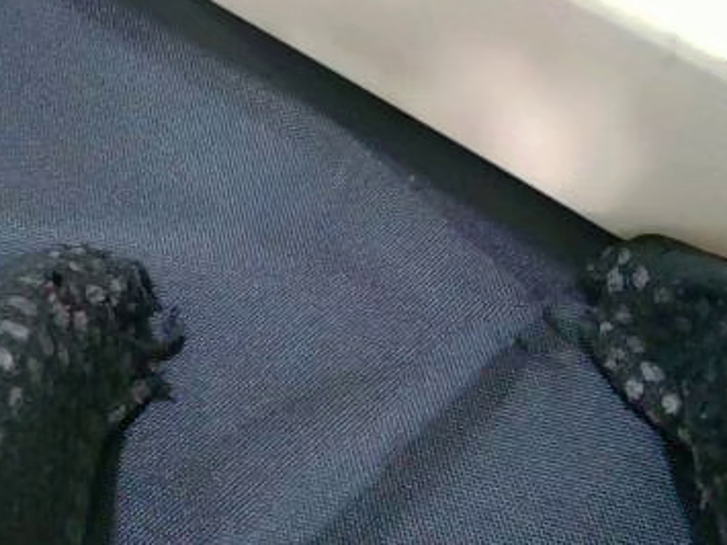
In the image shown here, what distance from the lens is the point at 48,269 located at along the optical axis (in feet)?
0.283

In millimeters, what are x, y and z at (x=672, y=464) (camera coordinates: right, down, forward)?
(36, 23, 100)

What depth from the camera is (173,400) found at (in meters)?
0.098

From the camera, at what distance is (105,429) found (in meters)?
0.085

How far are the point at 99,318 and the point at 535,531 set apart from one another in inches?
2.12

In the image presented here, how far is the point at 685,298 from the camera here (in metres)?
0.085

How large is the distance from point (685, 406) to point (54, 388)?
0.066m

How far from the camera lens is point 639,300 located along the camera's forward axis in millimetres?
90

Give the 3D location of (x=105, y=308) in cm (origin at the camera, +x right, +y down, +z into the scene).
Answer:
(-2.7, 0.4, 8.6)

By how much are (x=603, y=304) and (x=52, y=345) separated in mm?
58

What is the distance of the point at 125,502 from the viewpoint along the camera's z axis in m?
0.092

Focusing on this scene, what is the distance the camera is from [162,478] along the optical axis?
94 millimetres

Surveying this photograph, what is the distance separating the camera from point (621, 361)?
8.9 centimetres

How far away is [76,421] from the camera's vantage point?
0.077 meters

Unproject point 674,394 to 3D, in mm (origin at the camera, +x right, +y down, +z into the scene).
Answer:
(35, 14, 95)
